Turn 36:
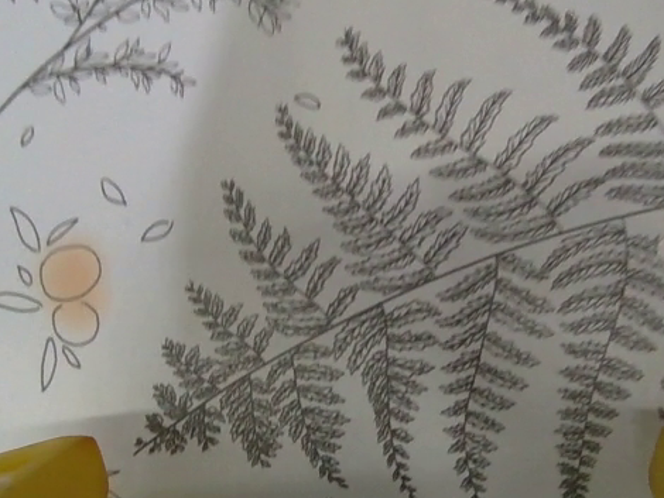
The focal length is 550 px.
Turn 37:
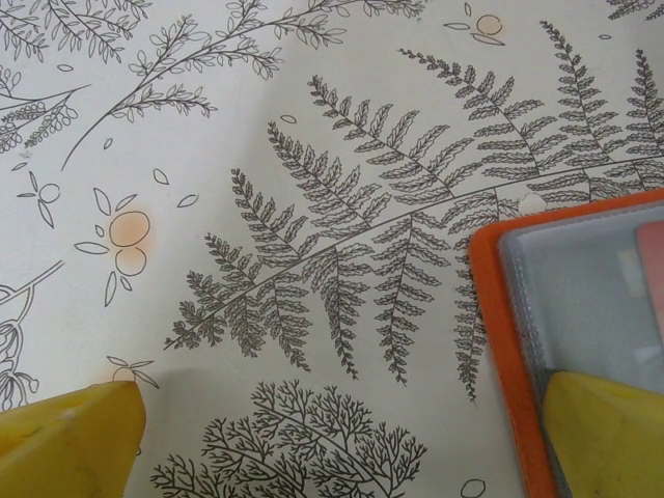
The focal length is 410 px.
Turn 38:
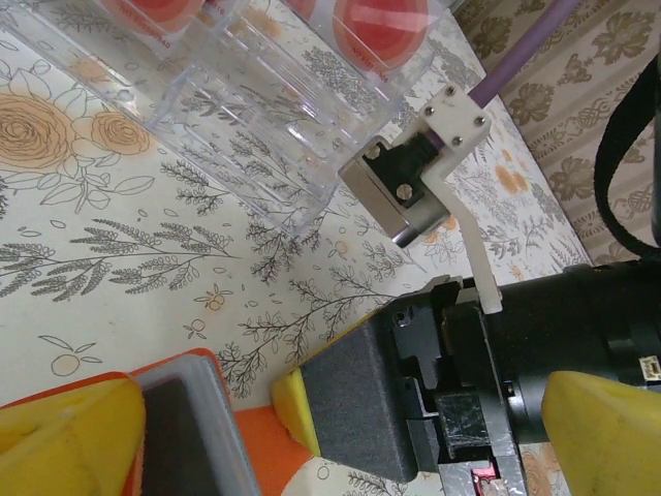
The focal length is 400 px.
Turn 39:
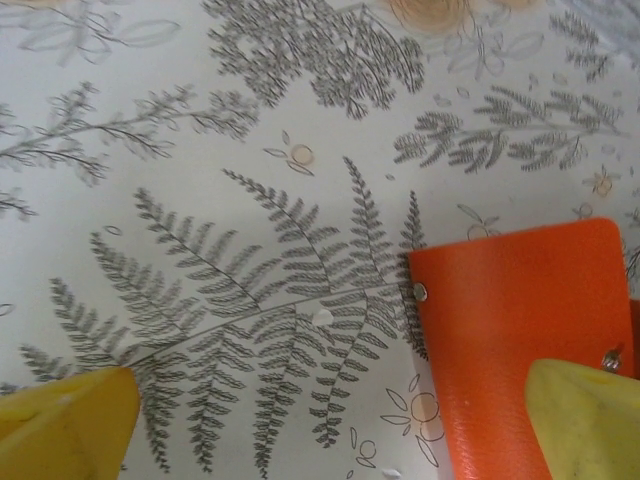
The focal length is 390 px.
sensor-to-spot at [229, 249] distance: 5.2 inches
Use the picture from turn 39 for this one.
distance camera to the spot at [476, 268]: 5.1 inches
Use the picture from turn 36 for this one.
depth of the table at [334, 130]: 4.2 inches
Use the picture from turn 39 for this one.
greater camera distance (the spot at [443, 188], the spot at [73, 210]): the spot at [443, 188]
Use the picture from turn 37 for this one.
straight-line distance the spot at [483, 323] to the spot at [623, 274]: 1.4 inches
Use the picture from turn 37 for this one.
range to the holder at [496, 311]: 4.1 inches
